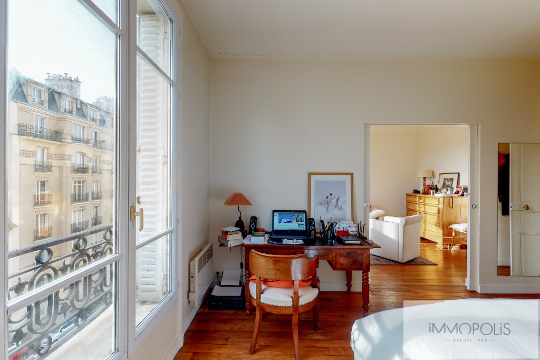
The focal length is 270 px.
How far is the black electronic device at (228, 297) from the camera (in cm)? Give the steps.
Edges: (208, 298), (245, 298)
True size ~ 36.6 cm
Apparent size = 245 - 208 = 37 px
Distance = focal length * true size / apparent size = 270 * 36.6 / 37 = 267.1 cm
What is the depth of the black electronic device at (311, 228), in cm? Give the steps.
Edges: (310, 217), (312, 238)
True size ~ 23.0 cm
Apparent size = sqrt((312 - 310)**2 + (238 - 217)**2) = 21 px
Distance = focal length * true size / apparent size = 270 * 23.0 / 21 = 295.7 cm
